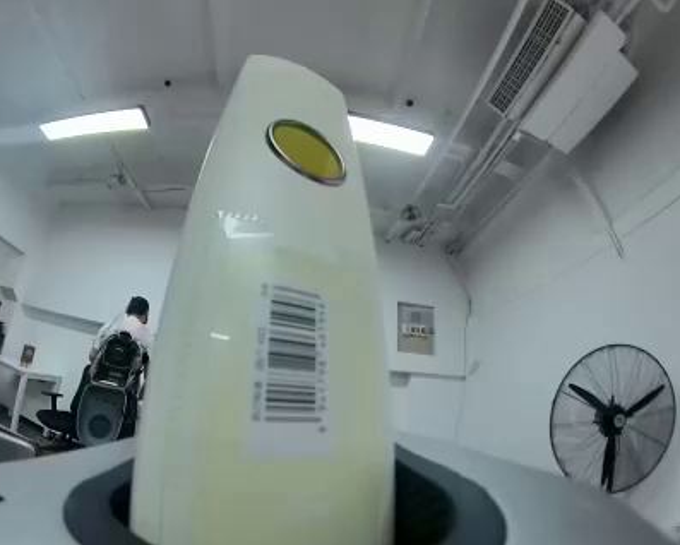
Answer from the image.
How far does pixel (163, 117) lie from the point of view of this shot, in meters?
1.95 meters.

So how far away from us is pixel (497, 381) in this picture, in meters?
2.24 meters.

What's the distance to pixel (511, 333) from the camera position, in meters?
2.26 meters.

